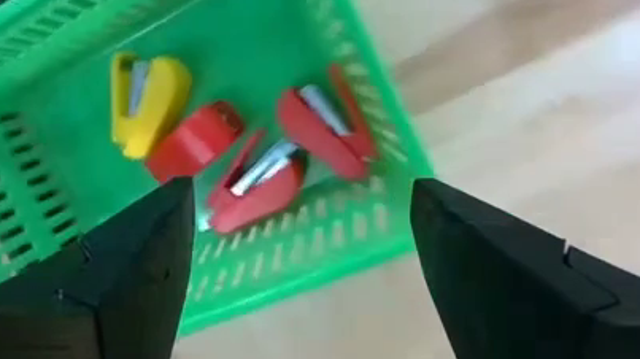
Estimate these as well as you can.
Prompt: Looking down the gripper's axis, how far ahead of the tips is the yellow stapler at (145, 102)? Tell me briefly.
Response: 3.2 inches in the pointing direction.

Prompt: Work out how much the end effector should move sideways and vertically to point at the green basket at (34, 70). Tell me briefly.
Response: Roughly 3.8 inches left and 0.3 inches up.

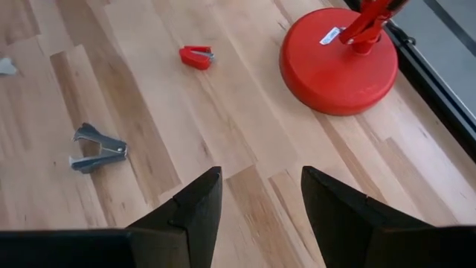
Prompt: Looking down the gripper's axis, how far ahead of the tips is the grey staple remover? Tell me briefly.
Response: 5.9 inches in the pointing direction.

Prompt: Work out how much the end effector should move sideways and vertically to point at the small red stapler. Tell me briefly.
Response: Roughly 2.7 inches left and 1.6 inches up.

